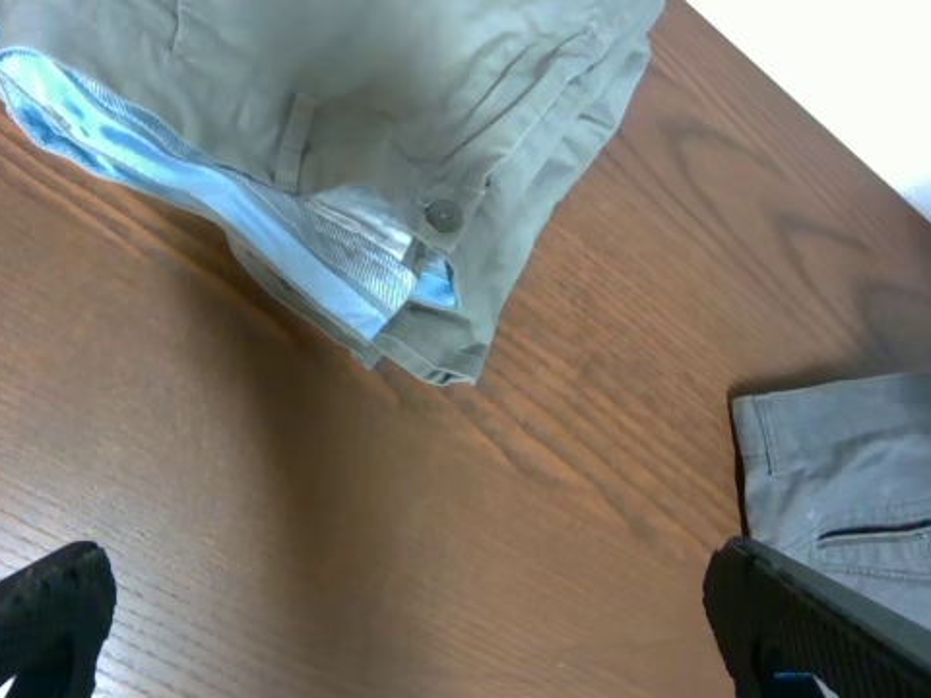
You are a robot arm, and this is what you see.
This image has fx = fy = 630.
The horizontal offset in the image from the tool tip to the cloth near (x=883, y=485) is 30 cm to the right.
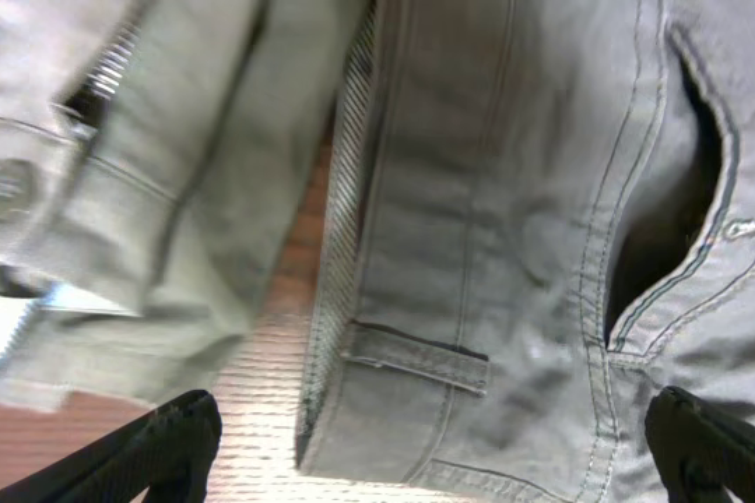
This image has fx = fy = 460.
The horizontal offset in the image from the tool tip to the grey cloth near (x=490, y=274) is 2 cm to the right.
